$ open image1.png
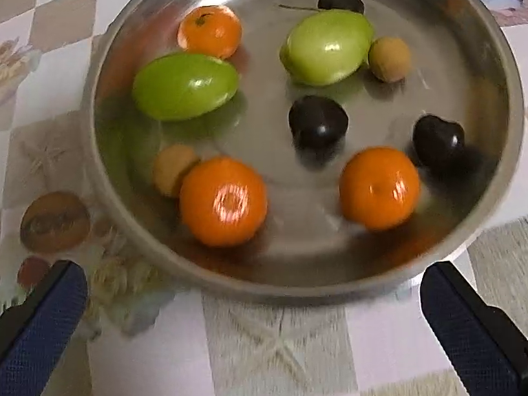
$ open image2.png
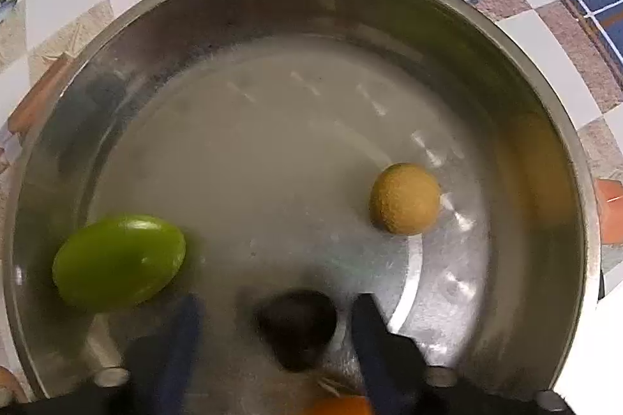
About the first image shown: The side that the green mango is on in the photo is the left.
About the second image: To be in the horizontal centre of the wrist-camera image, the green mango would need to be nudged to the right.
